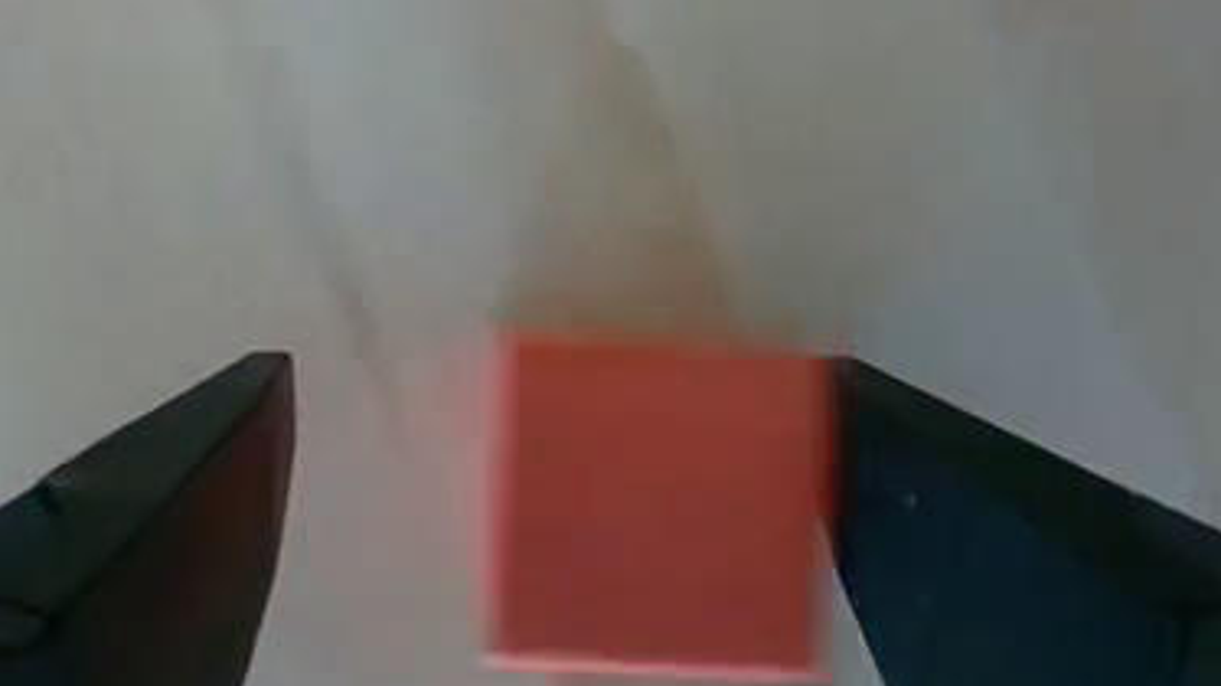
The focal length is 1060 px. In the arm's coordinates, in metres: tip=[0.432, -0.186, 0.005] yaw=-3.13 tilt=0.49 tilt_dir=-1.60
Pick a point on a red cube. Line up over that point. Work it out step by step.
Red cube: pixel (664, 507)
Going straight down, the gripper lands at: (572, 410)
Offset right in the picture: about 0.006 m
Offset up in the picture: about -0.008 m
Picture right, in the arm's axes = (cos(yaw), sin(yaw)) = (cos(-3.13), sin(-3.13)) = (-1.000, -0.012)
Picture up, in the arm's axes = (-sin(yaw), cos(yaw)) = (0.012, -1.000)
Move = offset right * picture right + offset up * picture up = 0.006 * (-1.000, -0.012) + (-0.008) * (0.012, -1.000) = (-0.006, 0.008) m
New position = tip + move = (0.432, -0.186) + (-0.006, 0.008) = (0.426, -0.178) m
Length of the move = sqrt((-0.006)^2 + 0.008^2) = 0.010 m
Lined up to begin with (within 0.02 m)? 0.010 < 0.02, so yes
